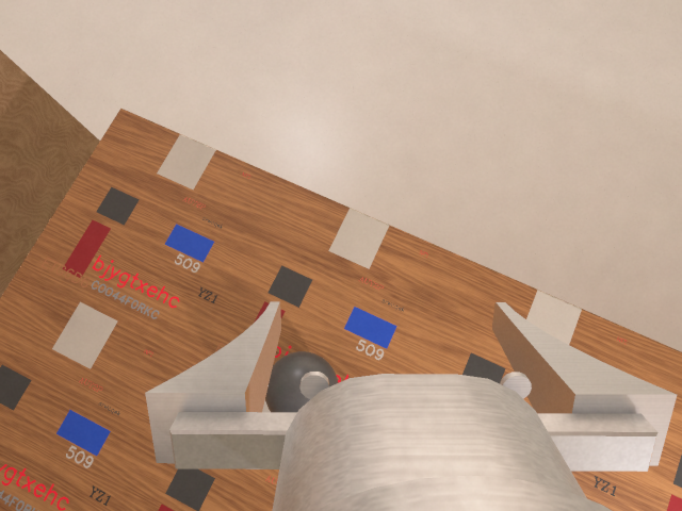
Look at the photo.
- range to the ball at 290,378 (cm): 40.3
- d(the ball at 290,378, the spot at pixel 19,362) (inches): 11.3
